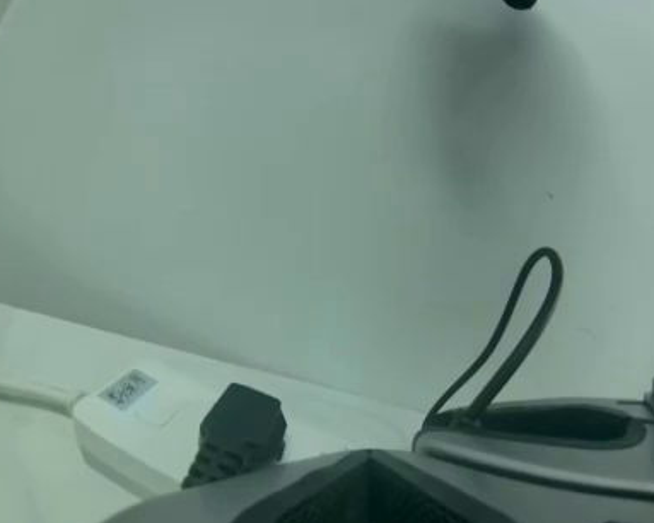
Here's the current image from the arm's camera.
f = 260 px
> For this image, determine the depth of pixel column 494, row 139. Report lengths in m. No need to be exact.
0.18 m
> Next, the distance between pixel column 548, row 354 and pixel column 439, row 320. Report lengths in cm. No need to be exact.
14 cm
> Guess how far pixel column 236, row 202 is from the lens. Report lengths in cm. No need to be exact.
22 cm
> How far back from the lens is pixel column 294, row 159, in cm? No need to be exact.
21 cm
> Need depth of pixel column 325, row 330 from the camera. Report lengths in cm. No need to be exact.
22 cm
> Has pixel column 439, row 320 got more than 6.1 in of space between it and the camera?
Yes
